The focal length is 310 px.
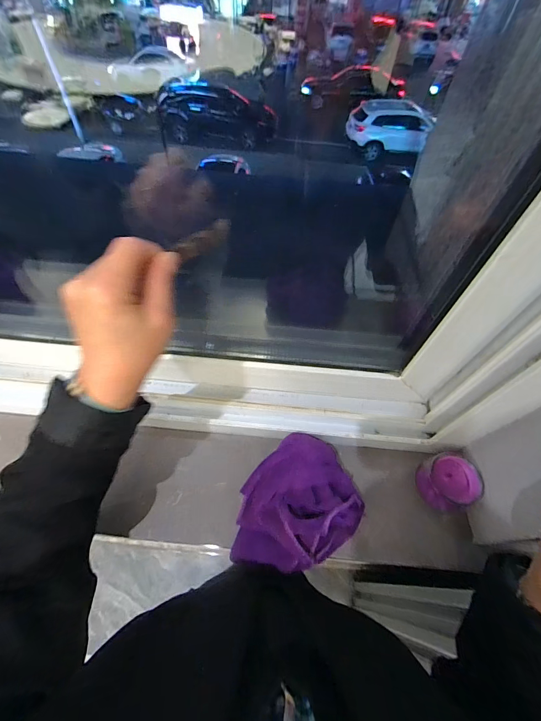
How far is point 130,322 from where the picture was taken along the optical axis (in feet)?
0.676

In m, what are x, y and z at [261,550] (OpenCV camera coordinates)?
(-0.010, 0.201, 0.329)

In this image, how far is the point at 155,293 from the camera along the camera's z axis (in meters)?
0.224

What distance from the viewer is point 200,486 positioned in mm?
382

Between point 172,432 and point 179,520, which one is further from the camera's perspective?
point 172,432

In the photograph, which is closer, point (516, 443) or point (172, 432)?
point (516, 443)

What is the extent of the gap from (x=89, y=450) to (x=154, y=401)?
17.8 centimetres

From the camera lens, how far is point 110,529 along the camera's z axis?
0.347m

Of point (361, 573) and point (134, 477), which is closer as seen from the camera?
point (134, 477)

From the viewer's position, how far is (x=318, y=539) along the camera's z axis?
13.12 inches

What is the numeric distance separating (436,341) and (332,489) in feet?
0.641

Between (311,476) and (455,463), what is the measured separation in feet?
0.561

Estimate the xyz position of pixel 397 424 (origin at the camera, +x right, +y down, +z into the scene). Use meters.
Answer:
(0.170, 0.086, 0.416)

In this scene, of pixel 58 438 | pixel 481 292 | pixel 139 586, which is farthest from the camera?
pixel 139 586

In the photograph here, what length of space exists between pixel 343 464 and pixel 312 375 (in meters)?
0.124

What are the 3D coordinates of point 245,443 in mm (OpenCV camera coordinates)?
(-33, 108, 404)

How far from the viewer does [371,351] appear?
16.98 inches

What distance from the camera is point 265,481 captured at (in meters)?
0.347

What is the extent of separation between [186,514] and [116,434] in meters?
0.162

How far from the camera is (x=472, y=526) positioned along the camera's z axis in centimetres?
36.0

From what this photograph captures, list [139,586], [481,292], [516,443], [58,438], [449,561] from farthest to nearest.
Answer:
[139,586]
[449,561]
[516,443]
[481,292]
[58,438]

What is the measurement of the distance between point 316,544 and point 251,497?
0.084m

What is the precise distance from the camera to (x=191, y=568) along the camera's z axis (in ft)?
3.960
